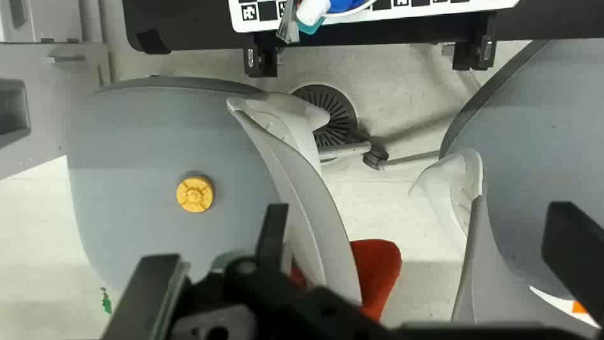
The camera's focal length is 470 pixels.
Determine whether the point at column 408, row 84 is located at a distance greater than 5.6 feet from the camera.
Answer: No
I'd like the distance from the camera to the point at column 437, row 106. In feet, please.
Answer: The range from the camera to the point at column 437, row 106 is 4.3 feet.
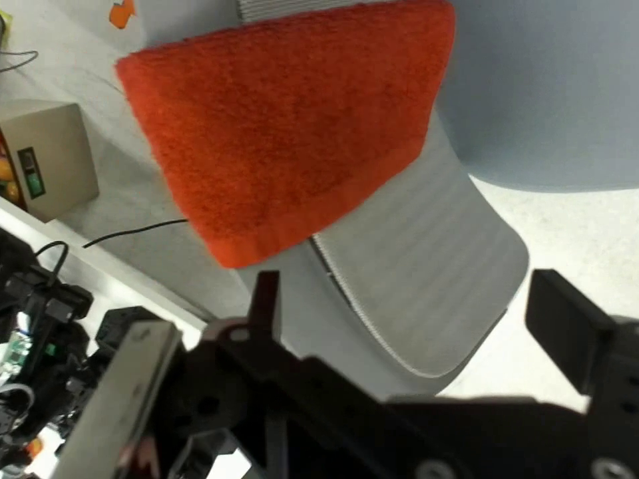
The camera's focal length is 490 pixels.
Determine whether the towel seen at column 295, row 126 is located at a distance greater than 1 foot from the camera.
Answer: No
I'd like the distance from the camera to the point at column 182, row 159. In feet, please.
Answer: The range from the camera to the point at column 182, row 159 is 0.8 feet.
